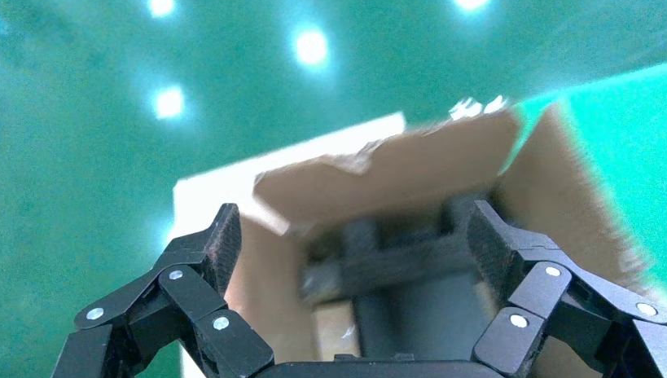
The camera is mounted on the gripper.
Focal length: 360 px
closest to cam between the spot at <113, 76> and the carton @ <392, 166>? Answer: the carton @ <392, 166>
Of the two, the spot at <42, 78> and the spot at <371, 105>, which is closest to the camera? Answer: the spot at <371, 105>
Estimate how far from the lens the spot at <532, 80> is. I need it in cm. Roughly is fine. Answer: 46 centimeters
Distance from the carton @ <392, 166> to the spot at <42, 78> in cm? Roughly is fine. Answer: 66 centimeters
